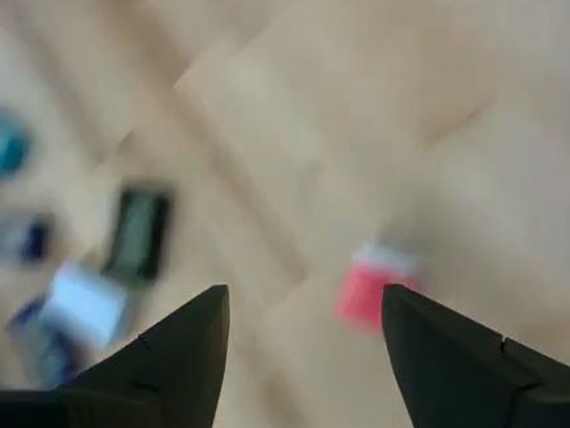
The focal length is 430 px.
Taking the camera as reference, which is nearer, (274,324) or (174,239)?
(274,324)

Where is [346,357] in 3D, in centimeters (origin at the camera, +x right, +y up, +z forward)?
(3.1, -7.4, 21.7)

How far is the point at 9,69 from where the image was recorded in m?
0.34

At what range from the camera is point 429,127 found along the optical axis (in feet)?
0.70

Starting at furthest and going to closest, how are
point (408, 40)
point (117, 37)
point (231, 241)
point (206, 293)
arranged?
1. point (117, 37)
2. point (231, 241)
3. point (408, 40)
4. point (206, 293)

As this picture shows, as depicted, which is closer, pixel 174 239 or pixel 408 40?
pixel 408 40

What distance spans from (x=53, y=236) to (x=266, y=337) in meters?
0.18

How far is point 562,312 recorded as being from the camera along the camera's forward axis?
186mm

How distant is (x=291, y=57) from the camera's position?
0.813 ft

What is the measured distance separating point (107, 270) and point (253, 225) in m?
0.11

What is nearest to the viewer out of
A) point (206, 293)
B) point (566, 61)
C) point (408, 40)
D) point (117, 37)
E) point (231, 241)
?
point (206, 293)

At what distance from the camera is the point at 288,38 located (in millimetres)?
250

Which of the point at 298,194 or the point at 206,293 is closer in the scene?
the point at 206,293

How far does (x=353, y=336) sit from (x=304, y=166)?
9.4cm

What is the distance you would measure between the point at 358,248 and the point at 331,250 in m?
0.01

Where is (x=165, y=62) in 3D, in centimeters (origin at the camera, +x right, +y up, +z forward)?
(-8.0, 10.1, 28.2)

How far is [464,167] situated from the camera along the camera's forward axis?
0.21 m

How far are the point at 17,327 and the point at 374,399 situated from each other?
248mm

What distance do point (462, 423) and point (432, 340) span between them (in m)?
0.01

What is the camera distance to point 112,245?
26.8cm

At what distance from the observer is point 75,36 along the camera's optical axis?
317 millimetres

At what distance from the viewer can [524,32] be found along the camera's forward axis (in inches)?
7.98

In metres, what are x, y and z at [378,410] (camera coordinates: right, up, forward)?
(0.046, -0.097, 0.209)
